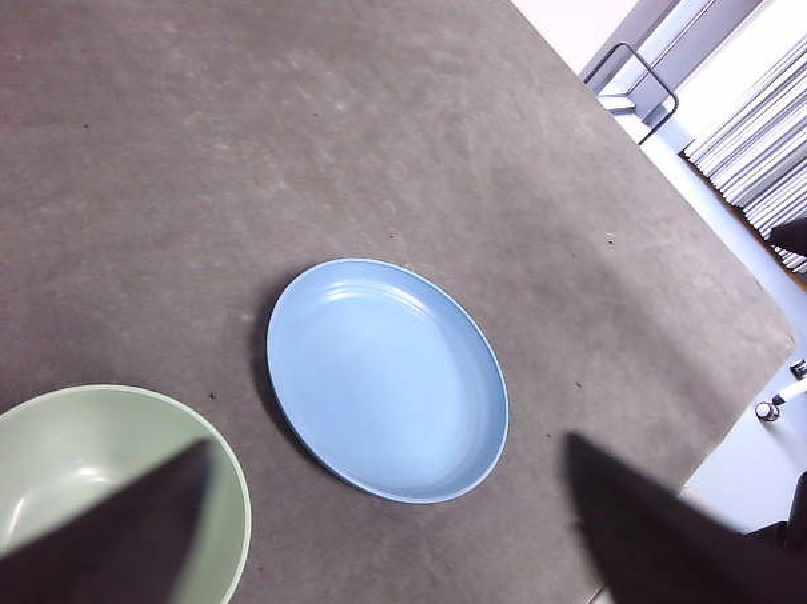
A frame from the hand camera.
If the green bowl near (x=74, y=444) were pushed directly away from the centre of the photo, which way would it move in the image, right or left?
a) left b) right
a) left
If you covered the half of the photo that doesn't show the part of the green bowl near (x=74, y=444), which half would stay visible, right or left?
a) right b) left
b) left
